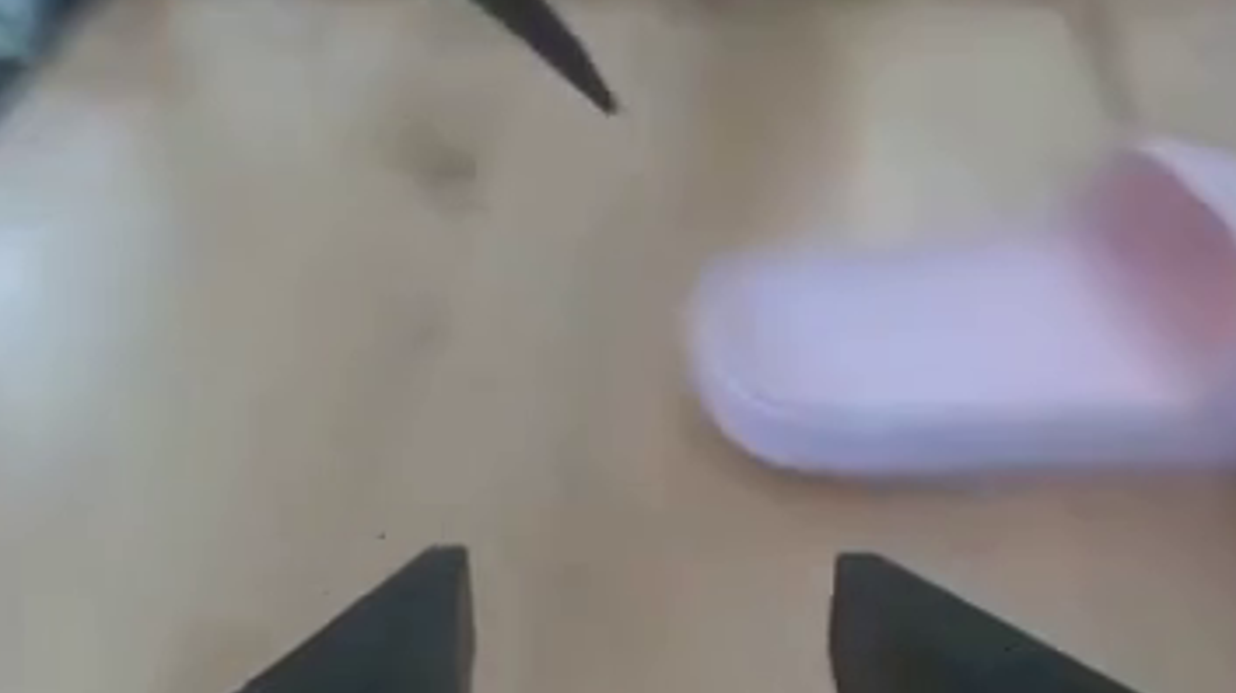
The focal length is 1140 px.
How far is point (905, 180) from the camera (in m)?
0.421
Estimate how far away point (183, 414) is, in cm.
36.7
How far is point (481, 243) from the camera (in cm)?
41.6
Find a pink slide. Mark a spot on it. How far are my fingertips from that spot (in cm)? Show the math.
Where the fingertips would meet: pixel (663, 631), depth ≈ 10.9 cm
Pink slide: pixel (1234, 306), depth ≈ 30.5 cm
Ahead = object depth − fingertip depth = 30.5 − 10.9 = 19.6 cm
Right of the fingertips ≈ 17.4 cm
Down from the fingertips ≈ -5.4 cm
Straight-line distance = √(ahead² + right² + down²) = √(19.6² + 17.4² + (-5.4)²) = 26.8 cm
